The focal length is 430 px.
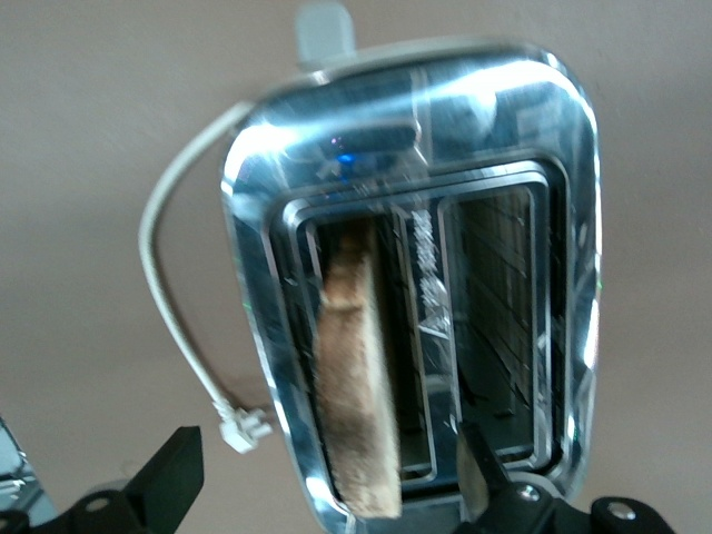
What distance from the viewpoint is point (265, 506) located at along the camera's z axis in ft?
1.479

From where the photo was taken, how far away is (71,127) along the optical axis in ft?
1.041

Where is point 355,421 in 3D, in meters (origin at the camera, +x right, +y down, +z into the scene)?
(-0.001, 0.051, 0.148)

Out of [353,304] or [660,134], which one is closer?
[353,304]

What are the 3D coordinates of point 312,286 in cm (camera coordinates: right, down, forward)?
(-2.0, 0.6, 17.8)

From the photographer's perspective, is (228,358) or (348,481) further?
(228,358)

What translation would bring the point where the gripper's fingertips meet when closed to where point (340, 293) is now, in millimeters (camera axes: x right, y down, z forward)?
(3, -54, 11)

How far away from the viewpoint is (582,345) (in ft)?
0.628

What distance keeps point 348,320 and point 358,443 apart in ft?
0.141

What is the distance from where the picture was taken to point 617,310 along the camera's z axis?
15.56 inches

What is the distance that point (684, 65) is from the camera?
327mm

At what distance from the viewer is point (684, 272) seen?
1.262 ft

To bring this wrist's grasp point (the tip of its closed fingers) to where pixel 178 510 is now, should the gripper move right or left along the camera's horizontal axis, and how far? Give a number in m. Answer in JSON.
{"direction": "left", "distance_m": 0.045}

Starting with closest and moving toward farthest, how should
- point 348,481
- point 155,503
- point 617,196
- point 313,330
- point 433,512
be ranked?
point 155,503 < point 348,481 < point 313,330 < point 433,512 < point 617,196

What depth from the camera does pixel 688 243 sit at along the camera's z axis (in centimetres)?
37.5

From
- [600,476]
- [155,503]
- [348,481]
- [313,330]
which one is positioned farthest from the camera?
[600,476]

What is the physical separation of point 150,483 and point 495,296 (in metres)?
0.183

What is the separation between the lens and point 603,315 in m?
0.396

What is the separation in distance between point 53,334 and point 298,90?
13.76 inches

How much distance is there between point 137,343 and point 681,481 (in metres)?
0.582

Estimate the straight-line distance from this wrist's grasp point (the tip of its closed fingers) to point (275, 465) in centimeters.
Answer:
30.7

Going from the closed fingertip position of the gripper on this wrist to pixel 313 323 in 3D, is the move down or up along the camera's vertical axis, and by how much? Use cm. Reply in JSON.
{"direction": "up", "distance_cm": 4.0}

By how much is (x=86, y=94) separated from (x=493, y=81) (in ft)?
0.982

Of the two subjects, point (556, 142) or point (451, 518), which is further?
point (451, 518)

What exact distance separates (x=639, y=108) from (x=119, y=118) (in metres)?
0.398

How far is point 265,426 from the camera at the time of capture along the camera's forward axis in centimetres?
40.4

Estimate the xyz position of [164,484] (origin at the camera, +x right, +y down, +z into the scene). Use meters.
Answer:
(-0.055, 0.060, 0.120)
